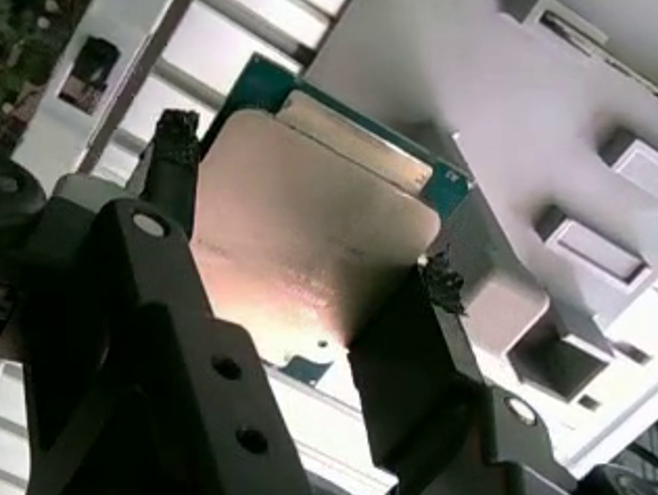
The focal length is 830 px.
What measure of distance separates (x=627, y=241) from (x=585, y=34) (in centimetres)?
12.3

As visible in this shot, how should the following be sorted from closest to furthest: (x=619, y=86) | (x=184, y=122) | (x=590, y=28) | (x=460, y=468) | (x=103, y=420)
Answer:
(x=103, y=420) < (x=460, y=468) < (x=184, y=122) < (x=590, y=28) < (x=619, y=86)

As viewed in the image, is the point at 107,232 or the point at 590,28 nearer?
the point at 107,232

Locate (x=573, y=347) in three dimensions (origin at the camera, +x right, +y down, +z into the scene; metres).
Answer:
(0.128, 0.054, 0.454)

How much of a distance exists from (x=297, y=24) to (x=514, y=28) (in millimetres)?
96

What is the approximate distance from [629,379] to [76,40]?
1.303ft

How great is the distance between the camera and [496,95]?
397 millimetres

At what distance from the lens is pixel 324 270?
0.485 feet

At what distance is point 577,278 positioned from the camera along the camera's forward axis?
450 millimetres

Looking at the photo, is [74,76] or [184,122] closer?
[184,122]

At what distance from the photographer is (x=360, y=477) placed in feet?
1.70

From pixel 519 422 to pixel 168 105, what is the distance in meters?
0.30

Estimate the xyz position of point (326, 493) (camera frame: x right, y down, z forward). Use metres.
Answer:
(0.000, 0.026, 0.086)

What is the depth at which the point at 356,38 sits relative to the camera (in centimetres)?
37.9

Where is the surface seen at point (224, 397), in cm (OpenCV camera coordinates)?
(-1.0, 1.5, 8.0)

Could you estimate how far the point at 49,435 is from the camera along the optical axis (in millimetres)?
99

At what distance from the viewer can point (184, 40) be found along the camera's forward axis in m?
0.38

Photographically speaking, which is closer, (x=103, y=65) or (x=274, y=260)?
(x=274, y=260)

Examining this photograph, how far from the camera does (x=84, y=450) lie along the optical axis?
0.09m

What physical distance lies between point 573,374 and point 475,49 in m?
0.18

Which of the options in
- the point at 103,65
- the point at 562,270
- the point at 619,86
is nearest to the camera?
the point at 103,65

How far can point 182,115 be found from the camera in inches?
5.76

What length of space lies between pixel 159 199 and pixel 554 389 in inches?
14.30
